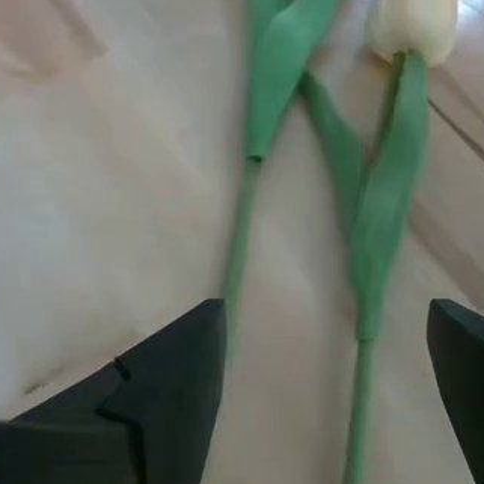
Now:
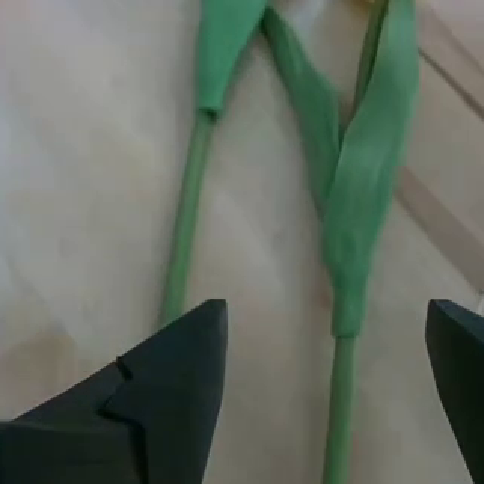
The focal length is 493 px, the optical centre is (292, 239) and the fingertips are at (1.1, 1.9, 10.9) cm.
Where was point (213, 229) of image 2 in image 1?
[259, 255]
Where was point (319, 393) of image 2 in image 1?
[343, 391]
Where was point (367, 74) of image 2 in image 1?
[385, 127]
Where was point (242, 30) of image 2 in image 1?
[283, 91]
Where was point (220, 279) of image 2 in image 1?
[264, 295]
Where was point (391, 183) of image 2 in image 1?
[407, 219]
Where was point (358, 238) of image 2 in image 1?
[378, 261]
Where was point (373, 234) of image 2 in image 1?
[390, 257]
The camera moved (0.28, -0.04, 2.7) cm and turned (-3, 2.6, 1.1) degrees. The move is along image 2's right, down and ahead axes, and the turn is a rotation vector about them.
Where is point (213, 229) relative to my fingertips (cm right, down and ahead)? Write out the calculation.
In image 1: (259, 255)
Lens distortion: small
Without the rotation = (259, 255) rotated by (3, -2.6, -1.1) degrees = (237, 230)
Disparity in x = 237 - 213 = 24 px
Pixels from centre = 237 - 292 = -55 px
Depth = (focal length * move right - pixels from centre * move ahead) / disparity = (493 * 0.28 - (-55) * 2.7) / 24 = (138.04 - (-148.5)) / 24 = 286.54 / 24 = 11.9 cm
Right of the camera = (x - centre x) * depth / focal length = (213 - 292) * 11.9 / 493 = -1.9 cm
Down from the camera = (y - centre y) * depth / focal length = (229 - 239) * 11.9 / 493 = -0.2 cm
From the fingertips = (right, down, depth) - fingertips = (-1.9, -0.2, 11.9) - (1.1, 1.9, 10.9) = (-3.0, -2.1, 1.0) cm
Between the fingers? no
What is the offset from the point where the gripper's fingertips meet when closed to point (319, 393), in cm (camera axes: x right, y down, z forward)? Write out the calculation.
In image 1: (343, 391)
Lens distortion: small
Without the rotation = (343, 391) rotated by (3, -2.6, -1.1) degrees = (323, 362)
Disparity in y = 362 - 393 = -31 px
Pixels from centre = 362 - 239 = 123 px
Depth = (focal length * move down - pixels from centre * move ahead) / disparity = (493 * (-0.04) - 123 * 2.7) / (-31) = (-19.72 - 332.1) / (-31) = -351.82 / (-31) = 11.3 cm
Right of the camera = (x - centre x) * depth / focal length = (319 - 292) * 11.3 / 493 = 0.6 cm
Down from the camera = (y - centre y) * depth / focal length = (393 - 239) * 11.3 / 493 = 3.5 cm
From the fingertips = (right, down, depth) - fingertips = (0.6, 3.5, 11.3) - (1.1, 1.9, 10.9) = (-0.5, 1.6, 0.4) cm
Between the fingers? maybe
